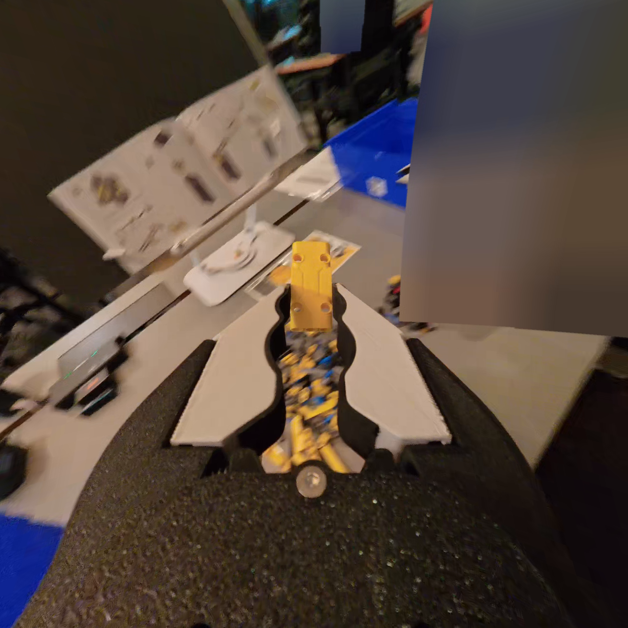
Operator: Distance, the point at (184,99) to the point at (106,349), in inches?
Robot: about 17.1 inches
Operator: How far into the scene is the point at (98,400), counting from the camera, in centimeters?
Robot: about 42.2 centimeters
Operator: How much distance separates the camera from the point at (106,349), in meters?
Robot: about 0.486 meters
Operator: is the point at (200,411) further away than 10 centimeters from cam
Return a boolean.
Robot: false
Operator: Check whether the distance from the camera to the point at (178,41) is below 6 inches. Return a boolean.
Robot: false
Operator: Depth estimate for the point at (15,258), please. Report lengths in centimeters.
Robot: about 31.8 centimeters
